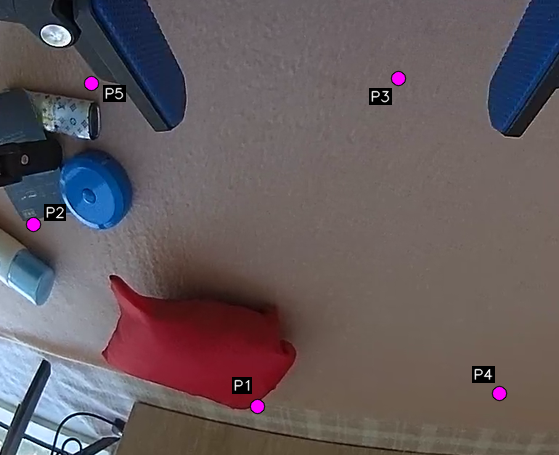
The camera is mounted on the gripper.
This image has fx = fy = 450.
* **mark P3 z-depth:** 20.2 cm
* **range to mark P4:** 30.1 cm
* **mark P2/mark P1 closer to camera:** mark P2
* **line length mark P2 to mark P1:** 25.3 cm
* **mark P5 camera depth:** 24.6 cm
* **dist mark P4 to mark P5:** 36.3 cm
